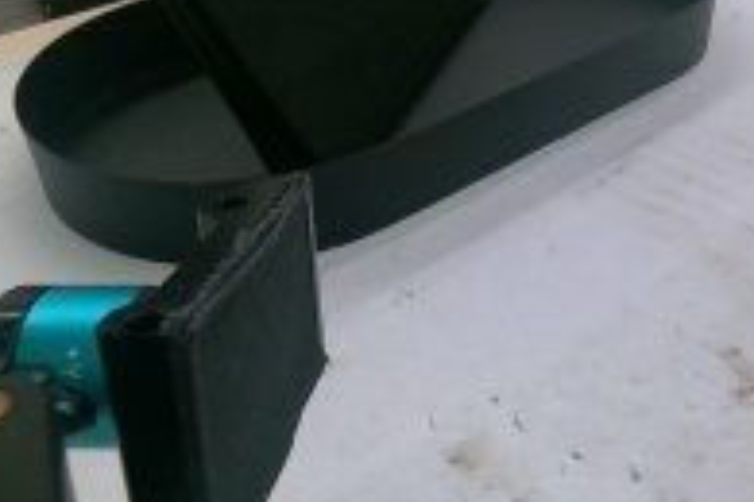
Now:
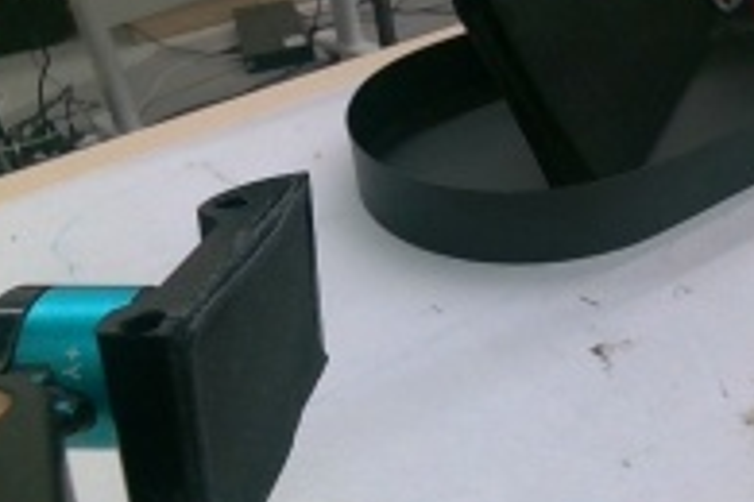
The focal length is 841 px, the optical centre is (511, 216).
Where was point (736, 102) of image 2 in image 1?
[504, 69]
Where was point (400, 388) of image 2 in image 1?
hidden
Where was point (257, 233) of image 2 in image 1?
on the gripper
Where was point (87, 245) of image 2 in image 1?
out of view
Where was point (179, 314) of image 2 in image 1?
on the gripper
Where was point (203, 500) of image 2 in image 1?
on the gripper
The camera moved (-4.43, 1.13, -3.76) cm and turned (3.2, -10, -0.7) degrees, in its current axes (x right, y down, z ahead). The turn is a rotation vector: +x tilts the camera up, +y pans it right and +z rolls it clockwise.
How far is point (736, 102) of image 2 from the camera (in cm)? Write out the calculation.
Match in image 1: (504, 69)
Lens distortion: small
Corrected for the turn = (504, 69) rotated by (-3.2, 10, 0.7) degrees = (653, 116)
Parallax in x = 653 - 736 = -83 px
Pixels from centre = 653 - 511 = 142 px
Depth = (focal length * move right - pixels from centre * move ahead) / parallax = (841 * (-4.43) - 142 * (-3.76)) / (-83) = (-3725.63 - (-533.92)) / (-83) = -3191.71 / (-83) = 38.5 cm
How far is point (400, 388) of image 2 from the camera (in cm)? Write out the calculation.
Match in image 1: hidden, so can't triangulate
Depth ~ 24.6 cm
